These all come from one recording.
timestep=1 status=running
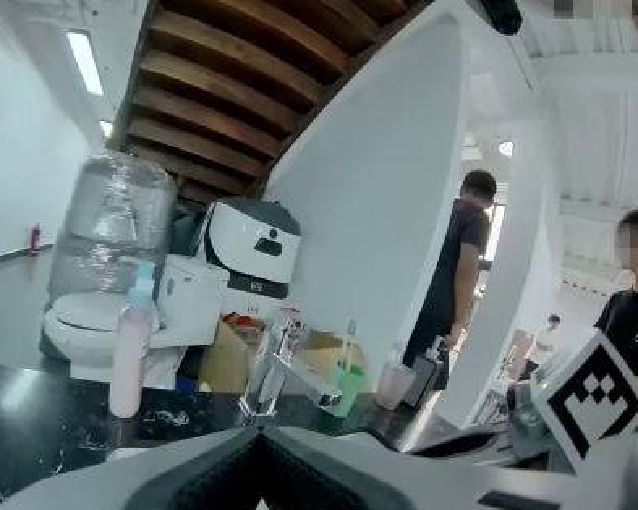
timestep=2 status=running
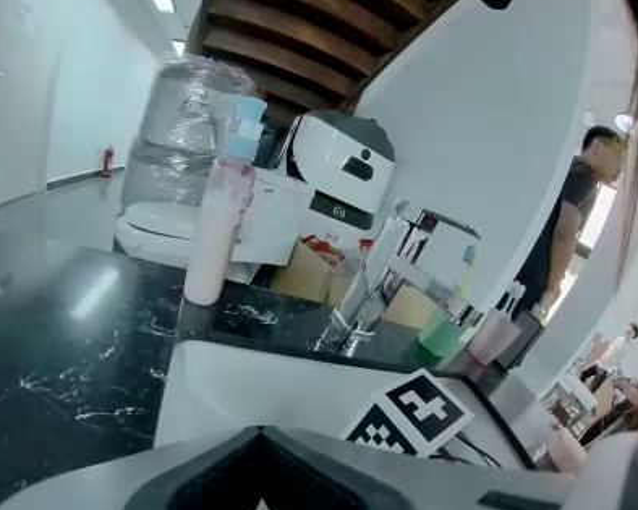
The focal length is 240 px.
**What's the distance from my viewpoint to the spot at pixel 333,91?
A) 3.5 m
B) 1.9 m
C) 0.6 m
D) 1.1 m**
B

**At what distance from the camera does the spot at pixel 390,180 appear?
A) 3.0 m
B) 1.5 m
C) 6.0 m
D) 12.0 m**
B

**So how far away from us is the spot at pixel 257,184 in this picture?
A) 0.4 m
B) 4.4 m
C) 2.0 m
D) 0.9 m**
D

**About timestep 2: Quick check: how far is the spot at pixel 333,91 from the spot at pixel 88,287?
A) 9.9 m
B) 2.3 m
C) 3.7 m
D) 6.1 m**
B

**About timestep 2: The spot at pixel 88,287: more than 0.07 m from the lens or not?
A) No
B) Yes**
B

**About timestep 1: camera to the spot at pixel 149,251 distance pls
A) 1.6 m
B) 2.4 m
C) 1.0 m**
C

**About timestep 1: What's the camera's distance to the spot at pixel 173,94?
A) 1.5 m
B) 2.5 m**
A

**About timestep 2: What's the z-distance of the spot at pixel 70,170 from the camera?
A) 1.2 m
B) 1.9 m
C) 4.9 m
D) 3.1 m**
B

